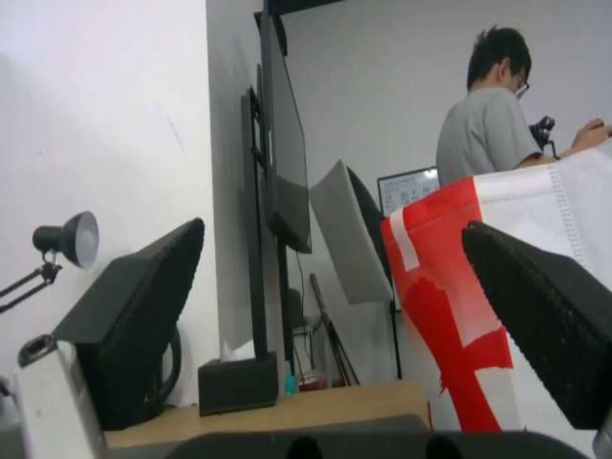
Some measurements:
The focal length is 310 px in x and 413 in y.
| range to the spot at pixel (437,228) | 34.9 centimetres. |
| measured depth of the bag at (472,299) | 32.5 centimetres. |
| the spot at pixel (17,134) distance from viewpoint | 110.3 centimetres. |
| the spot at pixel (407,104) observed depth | 302.6 centimetres. |
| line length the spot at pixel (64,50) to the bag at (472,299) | 144.8 centimetres. |
